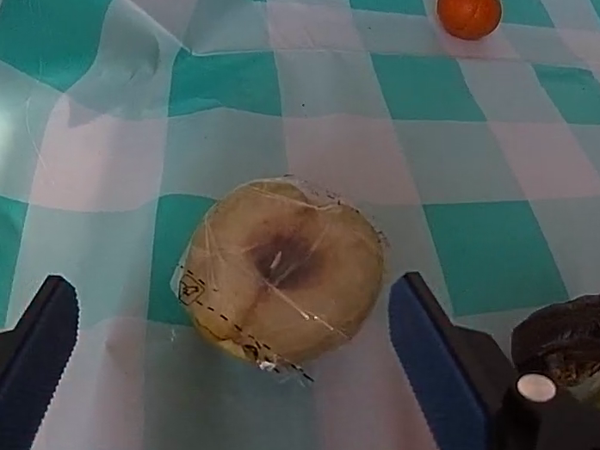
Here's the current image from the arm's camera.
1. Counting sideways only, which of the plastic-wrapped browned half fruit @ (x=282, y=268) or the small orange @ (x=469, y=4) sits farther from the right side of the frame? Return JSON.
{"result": "the plastic-wrapped browned half fruit"}
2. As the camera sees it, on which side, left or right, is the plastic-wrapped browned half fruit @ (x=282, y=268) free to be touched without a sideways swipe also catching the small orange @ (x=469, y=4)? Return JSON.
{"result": "left"}
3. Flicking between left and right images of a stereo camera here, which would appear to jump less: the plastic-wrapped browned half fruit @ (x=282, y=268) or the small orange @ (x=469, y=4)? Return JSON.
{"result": "the small orange"}
